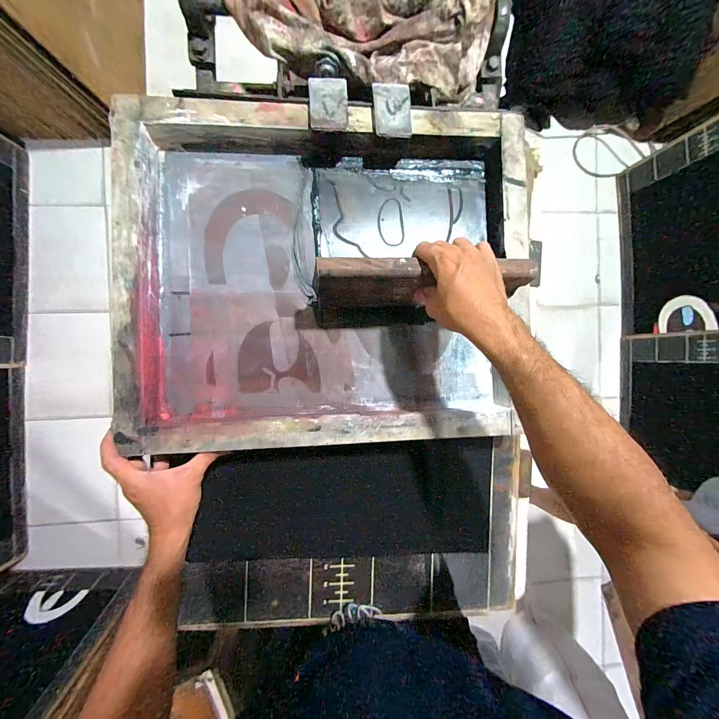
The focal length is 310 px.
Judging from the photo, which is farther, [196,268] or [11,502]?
[11,502]

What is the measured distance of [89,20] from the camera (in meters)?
0.905

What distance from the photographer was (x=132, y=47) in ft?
3.559

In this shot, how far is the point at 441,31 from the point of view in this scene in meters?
0.429

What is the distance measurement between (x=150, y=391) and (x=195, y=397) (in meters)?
0.054

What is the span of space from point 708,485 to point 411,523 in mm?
885

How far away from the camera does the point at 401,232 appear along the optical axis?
47.4cm

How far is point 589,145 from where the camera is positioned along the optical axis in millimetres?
1274

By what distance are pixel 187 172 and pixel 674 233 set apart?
1.584m

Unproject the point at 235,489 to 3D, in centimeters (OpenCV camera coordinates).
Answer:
(-20.9, 22.0, 51.4)

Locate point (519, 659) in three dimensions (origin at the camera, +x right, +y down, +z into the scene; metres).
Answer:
(0.628, 1.179, 1.197)

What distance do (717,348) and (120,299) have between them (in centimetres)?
162.8

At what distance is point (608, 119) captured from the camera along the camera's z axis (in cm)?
127.8

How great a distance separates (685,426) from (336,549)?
141.2cm

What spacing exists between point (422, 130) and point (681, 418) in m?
1.440

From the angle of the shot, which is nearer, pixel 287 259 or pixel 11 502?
pixel 287 259

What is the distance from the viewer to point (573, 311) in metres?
1.329

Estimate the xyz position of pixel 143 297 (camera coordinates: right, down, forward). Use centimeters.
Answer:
(-28.3, -8.1, 39.9)

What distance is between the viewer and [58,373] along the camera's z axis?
1244mm

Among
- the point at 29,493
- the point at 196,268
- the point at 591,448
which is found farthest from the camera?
the point at 29,493

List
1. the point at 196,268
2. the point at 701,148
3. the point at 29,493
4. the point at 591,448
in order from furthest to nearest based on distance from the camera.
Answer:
the point at 29,493
the point at 701,148
the point at 196,268
the point at 591,448

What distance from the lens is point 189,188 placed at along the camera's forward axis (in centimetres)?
44.4

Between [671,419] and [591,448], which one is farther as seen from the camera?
[671,419]
